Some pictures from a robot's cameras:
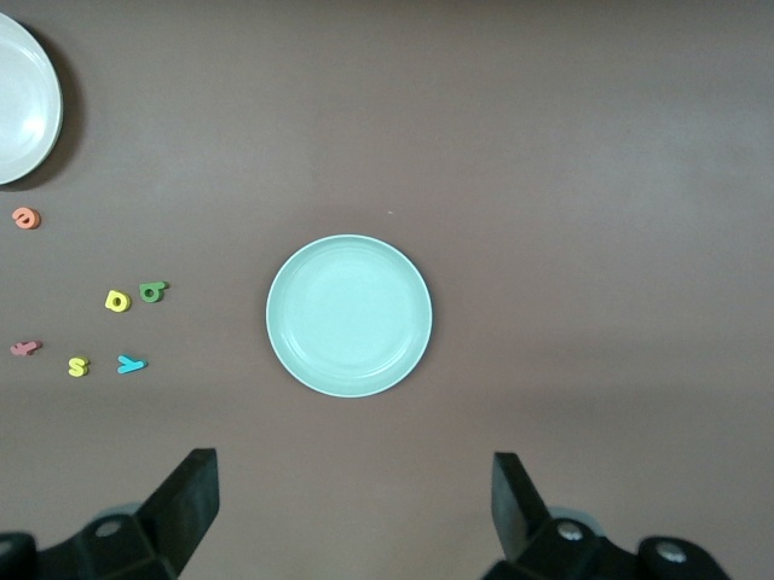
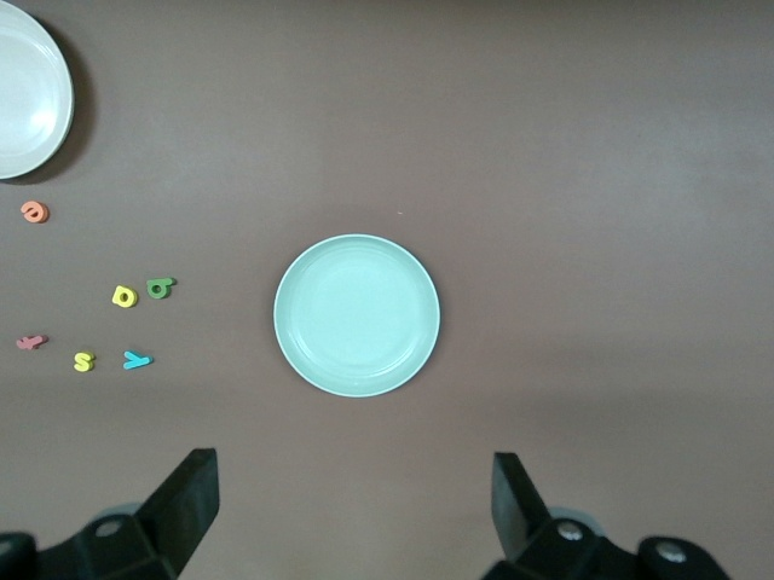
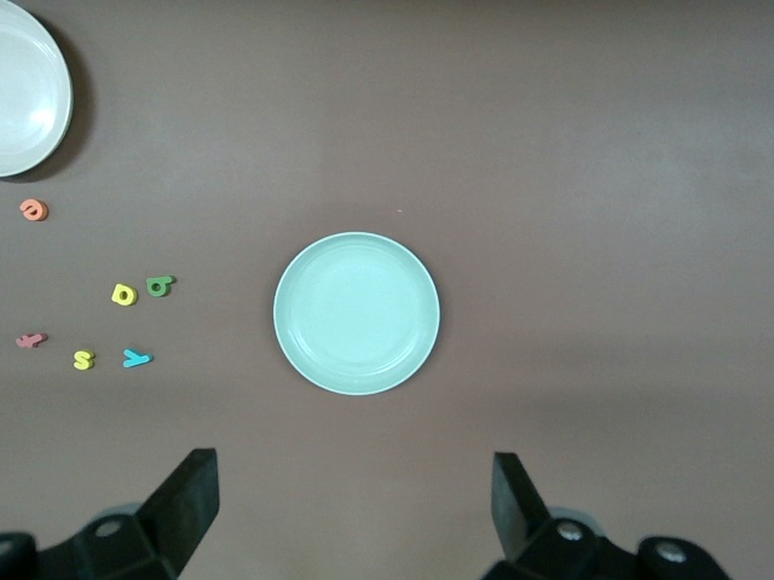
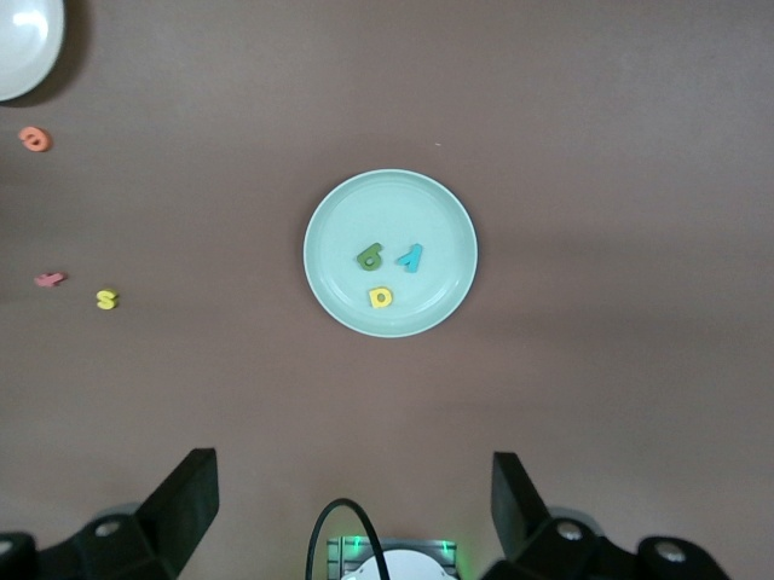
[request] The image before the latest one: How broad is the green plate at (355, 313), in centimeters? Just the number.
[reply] 20.0
